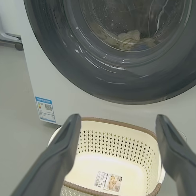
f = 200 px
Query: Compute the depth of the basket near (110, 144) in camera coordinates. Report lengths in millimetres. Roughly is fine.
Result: 628 mm.
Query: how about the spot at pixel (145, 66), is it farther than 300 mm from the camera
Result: Yes.
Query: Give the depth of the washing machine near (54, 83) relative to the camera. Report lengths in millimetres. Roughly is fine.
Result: 631 mm.
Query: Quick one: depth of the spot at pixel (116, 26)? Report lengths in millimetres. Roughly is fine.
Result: 517 mm.
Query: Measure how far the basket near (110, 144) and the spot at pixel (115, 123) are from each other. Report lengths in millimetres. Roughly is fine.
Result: 82 mm.
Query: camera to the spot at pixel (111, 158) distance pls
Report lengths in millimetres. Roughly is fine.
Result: 639 mm.
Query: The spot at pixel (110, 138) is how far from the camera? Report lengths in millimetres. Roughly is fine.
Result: 619 mm.
